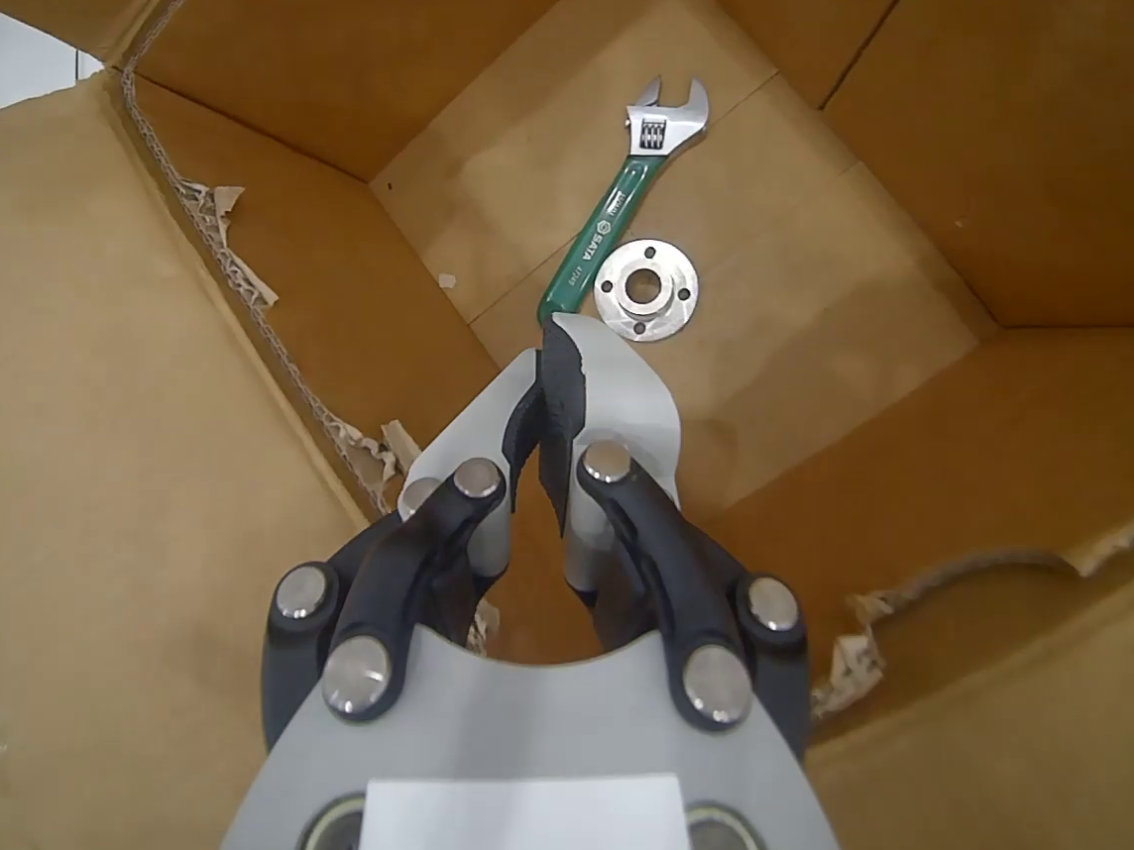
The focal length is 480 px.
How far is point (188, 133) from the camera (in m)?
0.173
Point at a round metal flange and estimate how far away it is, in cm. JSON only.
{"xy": [647, 284], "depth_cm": 26.3}
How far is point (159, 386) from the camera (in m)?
0.133
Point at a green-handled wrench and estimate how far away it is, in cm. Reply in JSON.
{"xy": [656, 129], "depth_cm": 24.9}
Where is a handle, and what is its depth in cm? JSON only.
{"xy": [617, 208], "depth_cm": 25.6}
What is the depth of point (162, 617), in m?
0.122
